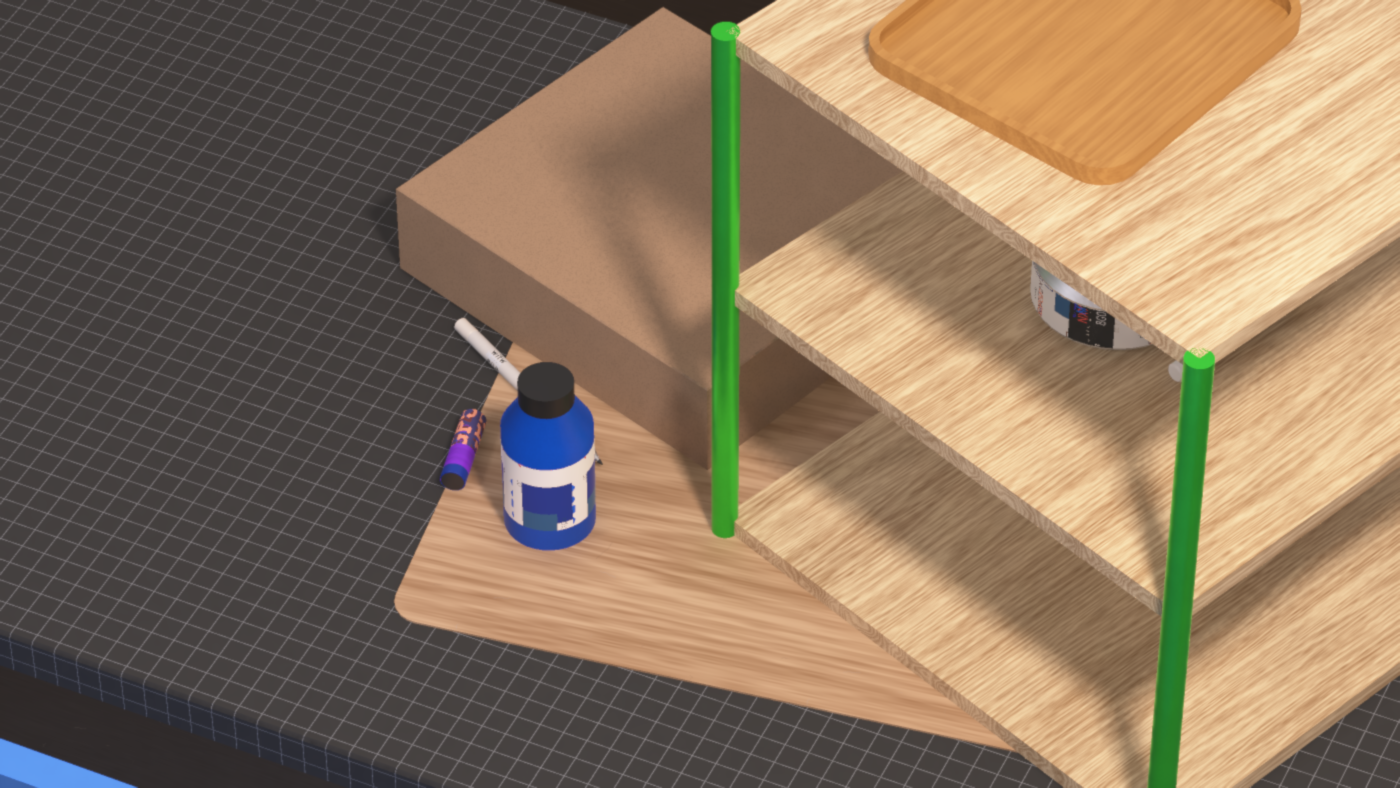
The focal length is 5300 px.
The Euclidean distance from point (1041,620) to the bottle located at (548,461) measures 0.3 m.
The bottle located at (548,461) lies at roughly 2.8 m from the camera.
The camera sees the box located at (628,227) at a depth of 2.9 m.
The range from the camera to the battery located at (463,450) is 2.9 m.
